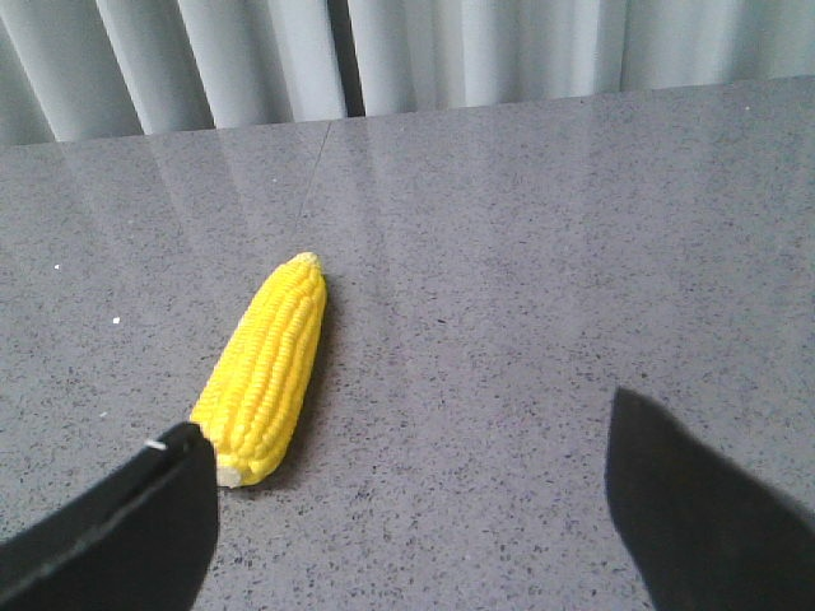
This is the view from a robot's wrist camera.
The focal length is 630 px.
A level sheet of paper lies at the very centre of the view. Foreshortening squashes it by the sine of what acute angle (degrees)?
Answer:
38
